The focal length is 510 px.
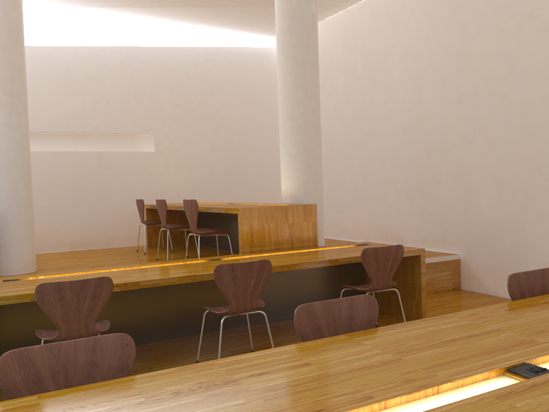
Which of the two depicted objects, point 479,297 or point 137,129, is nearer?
point 479,297

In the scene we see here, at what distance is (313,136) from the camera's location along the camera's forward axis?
5.11m

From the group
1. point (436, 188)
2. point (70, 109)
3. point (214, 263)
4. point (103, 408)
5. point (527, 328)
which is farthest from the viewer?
point (70, 109)

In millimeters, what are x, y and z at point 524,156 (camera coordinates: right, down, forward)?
(2298, -453, 4768)

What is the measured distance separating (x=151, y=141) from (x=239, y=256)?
13.9 feet

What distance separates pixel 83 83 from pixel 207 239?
278 cm

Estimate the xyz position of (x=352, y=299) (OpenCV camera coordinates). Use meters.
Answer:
(0.31, 0.37, 2.03)

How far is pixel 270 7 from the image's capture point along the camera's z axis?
6861 millimetres

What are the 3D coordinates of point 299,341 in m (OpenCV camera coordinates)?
(0.18, 1.00, 3.79)

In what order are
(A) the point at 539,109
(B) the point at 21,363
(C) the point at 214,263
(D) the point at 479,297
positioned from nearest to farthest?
(B) the point at 21,363 < (C) the point at 214,263 < (A) the point at 539,109 < (D) the point at 479,297

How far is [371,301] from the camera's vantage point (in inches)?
81.0

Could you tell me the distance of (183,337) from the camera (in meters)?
3.99

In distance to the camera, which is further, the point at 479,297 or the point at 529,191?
the point at 479,297

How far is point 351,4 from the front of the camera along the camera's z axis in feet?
22.4

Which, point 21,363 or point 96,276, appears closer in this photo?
point 21,363

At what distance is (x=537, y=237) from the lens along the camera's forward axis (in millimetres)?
4685

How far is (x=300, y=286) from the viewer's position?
4495 mm

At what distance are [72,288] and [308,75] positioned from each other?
327 cm

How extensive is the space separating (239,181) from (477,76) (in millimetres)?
4136

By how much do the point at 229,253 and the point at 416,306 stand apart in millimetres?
2618

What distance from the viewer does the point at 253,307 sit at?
126 inches

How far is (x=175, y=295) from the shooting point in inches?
156

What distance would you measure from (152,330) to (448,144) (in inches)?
143
